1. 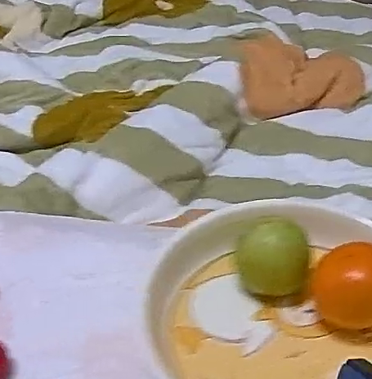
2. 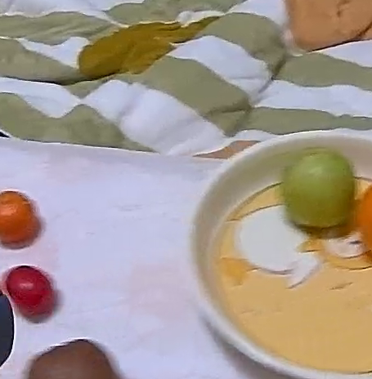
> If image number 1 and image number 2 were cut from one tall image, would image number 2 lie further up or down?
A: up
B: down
B
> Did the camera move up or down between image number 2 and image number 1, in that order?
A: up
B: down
A
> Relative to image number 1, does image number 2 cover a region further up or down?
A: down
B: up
A
